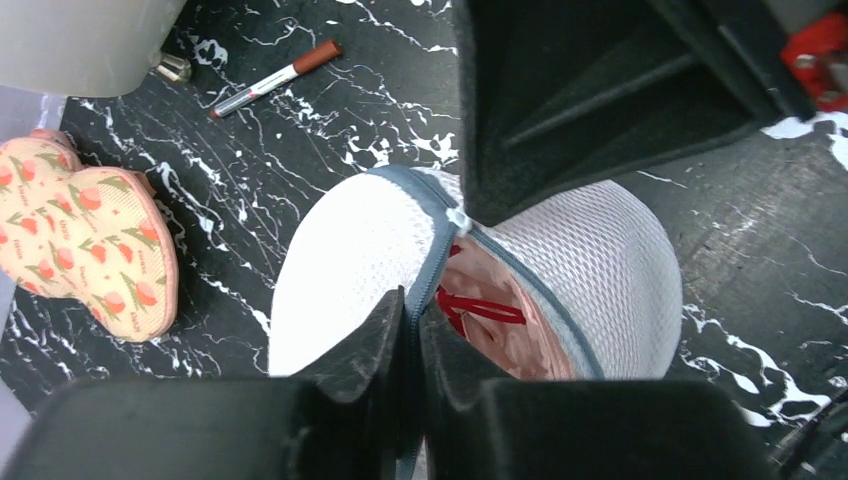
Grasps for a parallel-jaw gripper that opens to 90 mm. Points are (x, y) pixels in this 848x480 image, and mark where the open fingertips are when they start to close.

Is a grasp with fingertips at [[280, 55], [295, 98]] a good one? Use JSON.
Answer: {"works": true}

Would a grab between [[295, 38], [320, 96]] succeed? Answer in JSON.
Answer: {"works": true}

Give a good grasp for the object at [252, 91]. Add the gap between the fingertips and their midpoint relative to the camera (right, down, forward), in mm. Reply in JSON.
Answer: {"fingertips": [[273, 70], [278, 97]], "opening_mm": 24, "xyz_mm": [-119, -136, 365]}

